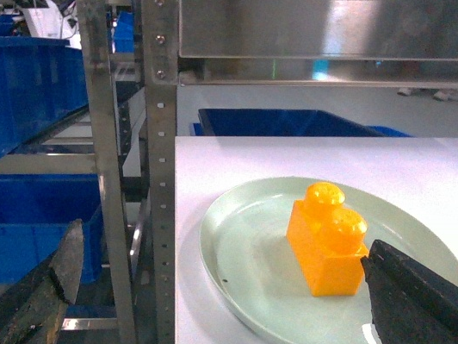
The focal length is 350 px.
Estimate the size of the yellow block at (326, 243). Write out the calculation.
Real span ≈ 7.8 cm
Opposite edges: (325, 182), (328, 295)
Span in the image = sqrt((328 - 325)^2 + (295 - 182)^2) = 113 px
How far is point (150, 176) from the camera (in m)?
0.626
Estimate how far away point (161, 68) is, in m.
0.431
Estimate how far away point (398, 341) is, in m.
0.086
